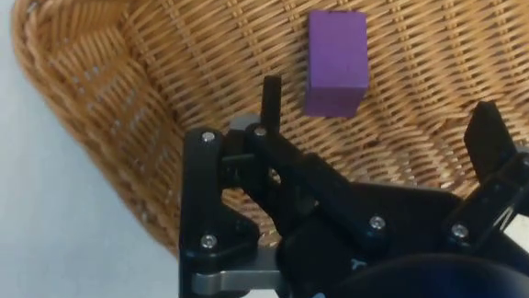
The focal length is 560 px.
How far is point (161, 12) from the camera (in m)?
0.29
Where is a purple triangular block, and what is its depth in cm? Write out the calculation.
Pixel: (337, 63)
Edge pixels: (336, 117), (339, 11)
Span in pixels = √((339 - 336)² + (117 - 11)²) = 106 px
Actual span ≈ 5.9 cm
Distance from the camera = focal length · actual span / span in pixels = 560 · 5.9 / 106 = 31.2 cm
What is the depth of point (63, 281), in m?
0.40
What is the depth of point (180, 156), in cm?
32.2
